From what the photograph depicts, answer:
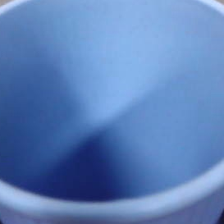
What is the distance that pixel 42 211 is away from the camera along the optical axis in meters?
0.061

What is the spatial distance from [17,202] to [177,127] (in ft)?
0.246

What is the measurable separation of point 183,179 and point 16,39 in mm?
74

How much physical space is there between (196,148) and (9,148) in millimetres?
59

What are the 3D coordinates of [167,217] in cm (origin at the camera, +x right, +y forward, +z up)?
(0.9, 6.4, -1.8)

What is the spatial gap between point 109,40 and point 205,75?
0.108ft

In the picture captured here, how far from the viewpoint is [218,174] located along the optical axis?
0.063 metres

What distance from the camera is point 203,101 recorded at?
11.0 cm

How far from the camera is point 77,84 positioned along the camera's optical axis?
12.7 centimetres

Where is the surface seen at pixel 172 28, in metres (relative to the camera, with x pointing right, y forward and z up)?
(0.018, 0.108, 0.025)

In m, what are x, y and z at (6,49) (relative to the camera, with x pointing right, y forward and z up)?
(-0.030, 0.104, 0.018)

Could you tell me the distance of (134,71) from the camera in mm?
124

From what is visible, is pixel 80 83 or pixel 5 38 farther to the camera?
pixel 80 83

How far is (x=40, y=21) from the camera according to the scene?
0.109 meters

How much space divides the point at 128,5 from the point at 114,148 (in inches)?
2.29

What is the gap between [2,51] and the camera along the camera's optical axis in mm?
102

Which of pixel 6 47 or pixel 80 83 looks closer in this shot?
pixel 6 47

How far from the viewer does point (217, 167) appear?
6.4 cm

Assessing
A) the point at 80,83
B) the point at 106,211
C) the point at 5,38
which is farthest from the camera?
the point at 80,83

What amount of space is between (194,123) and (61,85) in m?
0.046

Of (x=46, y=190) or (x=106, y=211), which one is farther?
(x=46, y=190)

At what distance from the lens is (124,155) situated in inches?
5.74

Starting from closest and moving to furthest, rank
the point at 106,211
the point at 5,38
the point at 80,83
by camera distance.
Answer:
the point at 106,211
the point at 5,38
the point at 80,83
